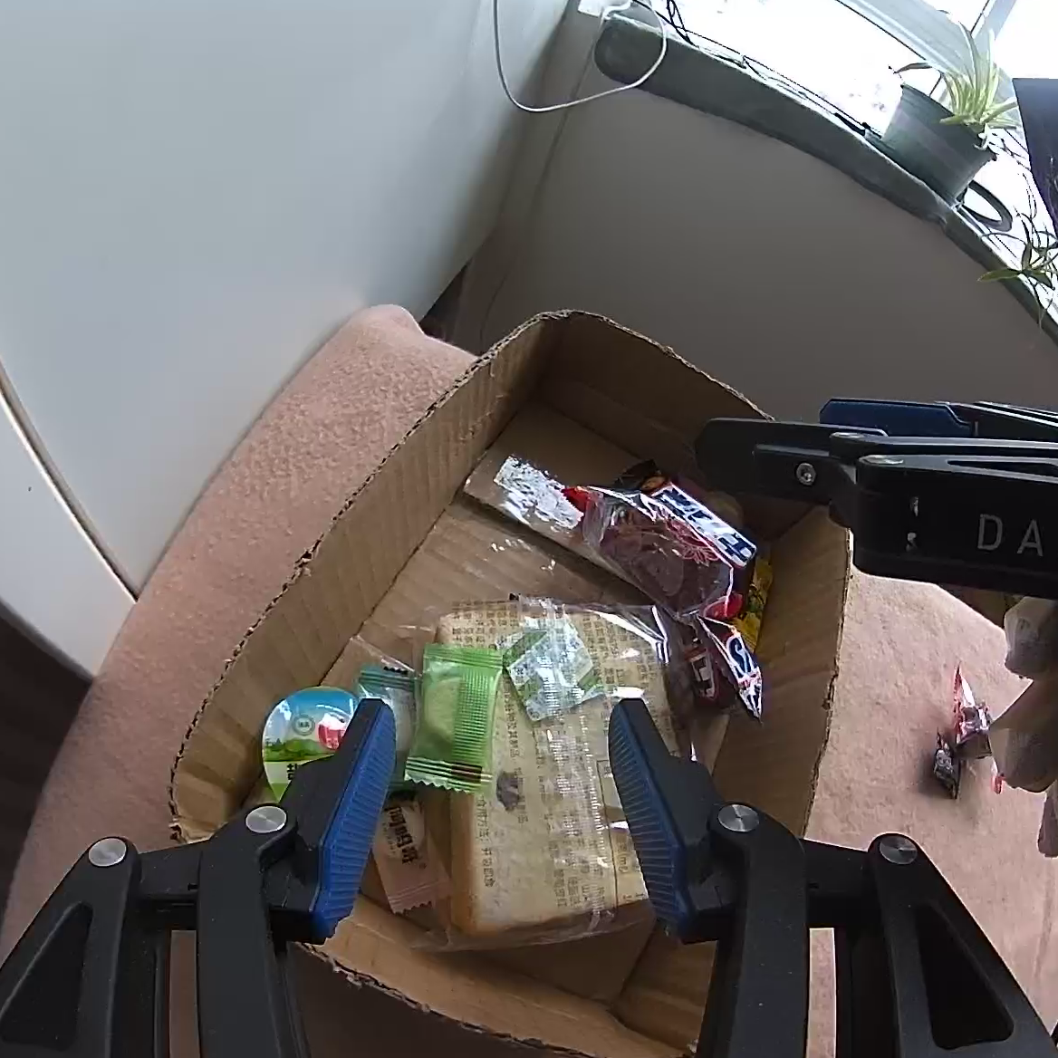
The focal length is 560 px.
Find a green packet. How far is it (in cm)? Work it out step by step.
Pixel: (454, 724)
Edges: (444, 788), (463, 645)
Size in the image = sqrt((463 - 444)^2 + (788 - 645)^2) = 144 px
Real size ≈ 4.5 cm
Depth = focal length * real size / size in the image = 560 * 4.5 / 144 = 17.5 cm
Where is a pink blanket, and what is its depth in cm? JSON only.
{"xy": [910, 656], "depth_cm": 27.4}
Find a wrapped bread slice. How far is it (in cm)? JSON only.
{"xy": [557, 764], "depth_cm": 16.1}
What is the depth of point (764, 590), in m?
0.25
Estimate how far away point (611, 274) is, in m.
0.62
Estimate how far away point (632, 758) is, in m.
0.10
